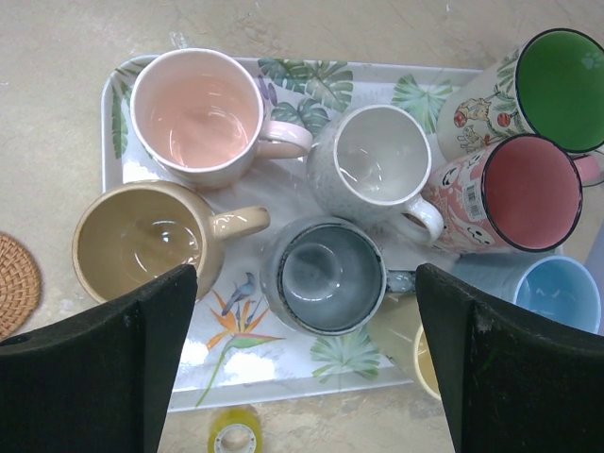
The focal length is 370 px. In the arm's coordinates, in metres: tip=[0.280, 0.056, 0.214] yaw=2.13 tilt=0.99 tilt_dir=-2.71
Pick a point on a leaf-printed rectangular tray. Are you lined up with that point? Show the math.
Leaf-printed rectangular tray: pixel (242, 358)
Where the gripper would land if lowered straight down: (277, 266)
Offset right in the picture ≈ -0.021 m
Offset up in the picture ≈ -0.083 m
Picture right, in the arm's axes = (cos(yaw), sin(yaw)) = (cos(2.13), sin(2.13)) = (-0.531, 0.848)
Picture up, in the arm's axes = (-sin(yaw), cos(yaw)) = (-0.848, -0.531)
Move = offset right · picture right + offset up · picture up = -0.021 · (-0.531, 0.848) + (-0.083) · (-0.848, -0.531) = (0.082, 0.026) m
New position = tip + move = (0.280, 0.056) + (0.082, 0.026) = (0.362, 0.082) m
Distance to move = √(0.082² + 0.026²) = 0.086 m
Lined up (within 0.02 m)? 0.086 ≥ 0.02, so no
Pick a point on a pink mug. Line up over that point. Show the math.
Pink mug: pixel (508, 197)
Where the gripper would land if lowered straight down: (277, 266)
Offset right in the picture ≈ 0.208 m
Offset up in the picture ≈ 0.060 m
Picture right, in the arm's axes = (cos(yaw), sin(yaw)) = (cos(2.13), sin(2.13)) = (-0.531, 0.848)
Picture up, in the arm's axes = (-sin(yaw), cos(yaw)) = (-0.848, -0.531)
Move = offset right · picture right + offset up · picture up = 0.208 · (-0.531, 0.848) + 0.060 · (-0.848, -0.531) = (-0.161, 0.145) m
New position = tip + move = (0.280, 0.056) + (-0.161, 0.145) = (0.119, 0.201) m
Distance to move = √((-0.161)² + 0.145²) = 0.217 m
Lined up already (within 0.02 m)? 0.217 ≥ 0.02, so no
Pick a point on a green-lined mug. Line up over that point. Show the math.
Green-lined mug: pixel (544, 90)
Where the gripper would land if lowered straight down: (277, 266)
Offset right in the picture ≈ 0.250 m
Offset up in the picture ≈ 0.162 m
Picture right, in the arm's axes = (cos(yaw), sin(yaw)) = (cos(2.13), sin(2.13)) = (-0.531, 0.848)
Picture up, in the arm's axes = (-sin(yaw), cos(yaw)) = (-0.848, -0.531)
Move = offset right · picture right + offset up · picture up = 0.250 · (-0.531, 0.848) + 0.162 · (-0.848, -0.531) = (-0.270, 0.126) m
New position = tip + move = (0.280, 0.056) + (-0.270, 0.126) = (0.010, 0.182) m
Distance to move = √((-0.270)² + 0.126²) = 0.298 m
Lined up already (within 0.02 m)? 0.298 ≥ 0.02, so no
